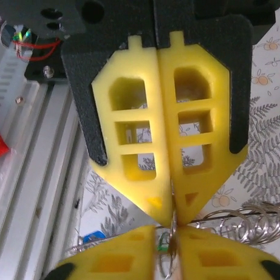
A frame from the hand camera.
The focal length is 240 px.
Report the distance the blue-headed key near column 93, row 235 lies ahead of the fingertips along the gripper's heading. (Unit: cm)
Answer:
9.9 cm.
For alignment with the blue-headed key near column 93, row 235, how much vertical motion in the tool frame does the gripper need? (Unit: cm)
Answer:
Down: 10.2 cm.
